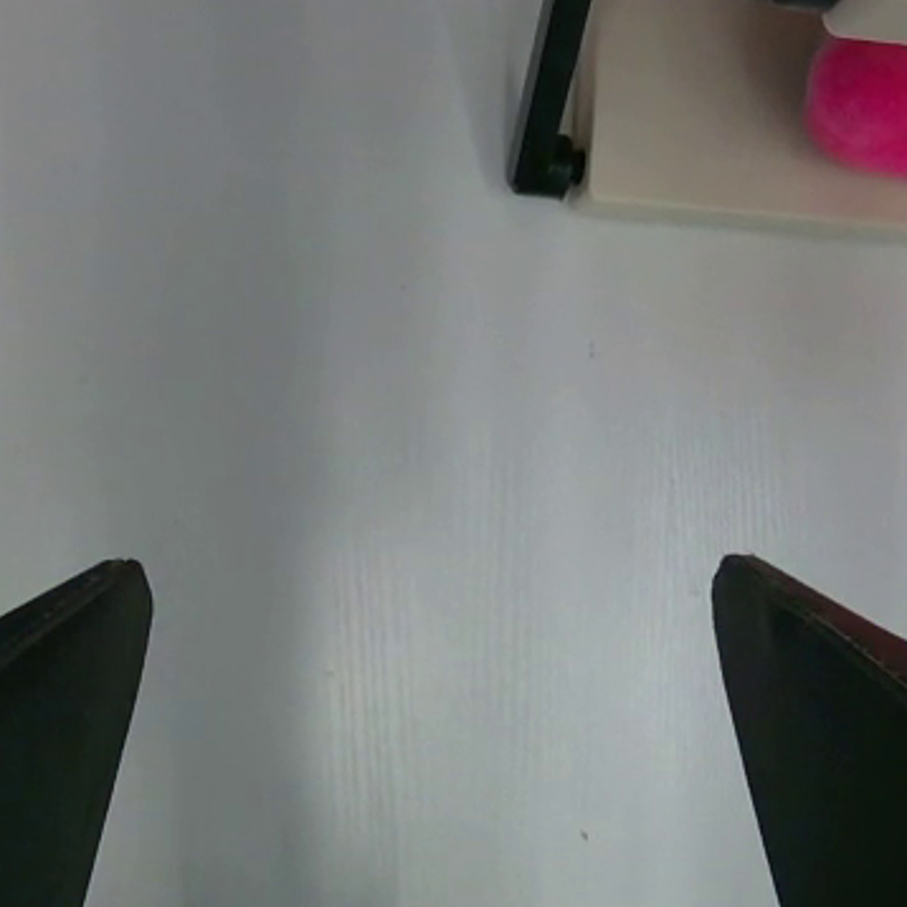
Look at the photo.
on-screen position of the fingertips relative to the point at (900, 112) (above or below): below
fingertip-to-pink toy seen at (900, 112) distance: 12 inches
